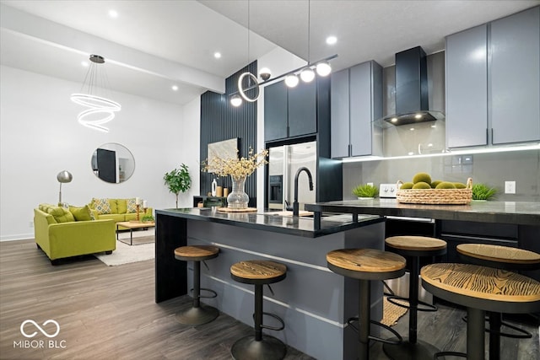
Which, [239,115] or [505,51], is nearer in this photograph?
[505,51]

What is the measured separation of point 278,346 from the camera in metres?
1.91

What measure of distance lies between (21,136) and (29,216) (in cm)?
178

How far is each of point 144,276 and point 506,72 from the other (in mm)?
4612

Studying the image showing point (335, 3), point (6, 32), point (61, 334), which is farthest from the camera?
point (6, 32)

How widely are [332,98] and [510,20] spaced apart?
2050 mm

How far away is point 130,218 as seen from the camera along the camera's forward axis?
23.0 ft

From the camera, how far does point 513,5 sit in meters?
2.53

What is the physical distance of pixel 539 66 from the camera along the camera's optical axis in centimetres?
255

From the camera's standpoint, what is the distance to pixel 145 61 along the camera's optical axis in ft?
18.5

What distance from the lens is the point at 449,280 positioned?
113cm

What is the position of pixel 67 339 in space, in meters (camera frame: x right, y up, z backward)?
(-1.50, -1.19, -2.06)

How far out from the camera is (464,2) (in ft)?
8.13

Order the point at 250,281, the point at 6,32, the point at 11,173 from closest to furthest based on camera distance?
1. the point at 250,281
2. the point at 6,32
3. the point at 11,173

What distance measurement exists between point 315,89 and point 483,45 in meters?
1.97

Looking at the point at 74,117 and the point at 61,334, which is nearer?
the point at 61,334

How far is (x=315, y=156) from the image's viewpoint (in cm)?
402

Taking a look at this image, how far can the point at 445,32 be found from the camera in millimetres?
2986

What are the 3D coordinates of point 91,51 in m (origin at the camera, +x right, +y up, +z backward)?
(-3.17, 2.29, -4.92)

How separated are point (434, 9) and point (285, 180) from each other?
9.22 ft

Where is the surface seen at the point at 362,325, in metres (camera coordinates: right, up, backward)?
(0.48, -0.76, -1.45)

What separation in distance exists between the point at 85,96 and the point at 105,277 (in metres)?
3.26

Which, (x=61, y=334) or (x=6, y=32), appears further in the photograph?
(x=6, y=32)
